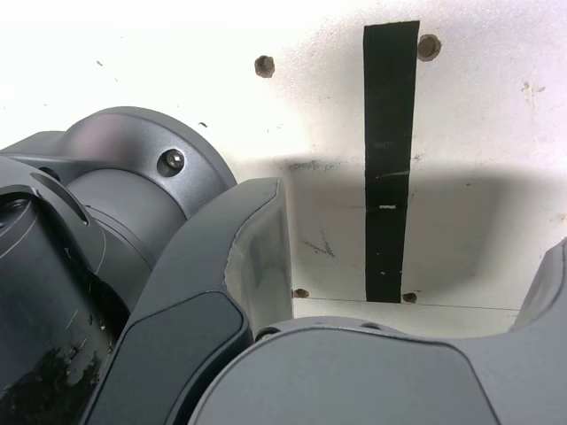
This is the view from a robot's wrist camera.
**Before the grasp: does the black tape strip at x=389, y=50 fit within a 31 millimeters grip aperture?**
yes

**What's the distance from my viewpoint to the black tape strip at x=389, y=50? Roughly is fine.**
131 millimeters

